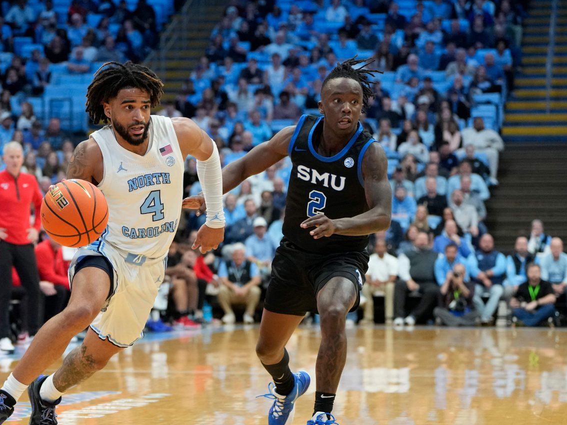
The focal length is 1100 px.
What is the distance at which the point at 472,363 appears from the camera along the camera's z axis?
10601 mm

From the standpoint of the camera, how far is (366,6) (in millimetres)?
23490

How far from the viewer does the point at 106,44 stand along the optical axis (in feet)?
75.6

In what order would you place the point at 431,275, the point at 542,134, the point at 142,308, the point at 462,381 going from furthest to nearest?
1. the point at 542,134
2. the point at 431,275
3. the point at 462,381
4. the point at 142,308

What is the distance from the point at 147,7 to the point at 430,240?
10.5 meters

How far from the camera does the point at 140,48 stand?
23.5 m

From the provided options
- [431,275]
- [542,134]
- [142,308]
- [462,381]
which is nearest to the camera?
[142,308]

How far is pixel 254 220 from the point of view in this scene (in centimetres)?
1688

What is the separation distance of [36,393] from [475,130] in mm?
14390

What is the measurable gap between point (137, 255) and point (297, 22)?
18.0 m

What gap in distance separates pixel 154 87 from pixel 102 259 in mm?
970

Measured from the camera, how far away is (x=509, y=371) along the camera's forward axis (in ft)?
32.2

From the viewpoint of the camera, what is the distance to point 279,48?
878 inches

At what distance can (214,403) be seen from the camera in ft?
24.6

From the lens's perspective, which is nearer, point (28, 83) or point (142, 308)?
point (142, 308)

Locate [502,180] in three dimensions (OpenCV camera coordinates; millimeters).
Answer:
(3865, -564, 19550)

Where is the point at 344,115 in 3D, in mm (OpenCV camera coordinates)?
(320, -513, 5816)

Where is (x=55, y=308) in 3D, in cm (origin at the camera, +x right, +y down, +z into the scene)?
(-276, 116, 1324)

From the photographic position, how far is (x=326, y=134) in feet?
19.8

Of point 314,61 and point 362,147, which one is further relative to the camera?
point 314,61

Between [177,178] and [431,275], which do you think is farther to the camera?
[431,275]

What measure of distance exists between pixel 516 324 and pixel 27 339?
7483mm

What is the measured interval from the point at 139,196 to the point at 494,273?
37.4ft
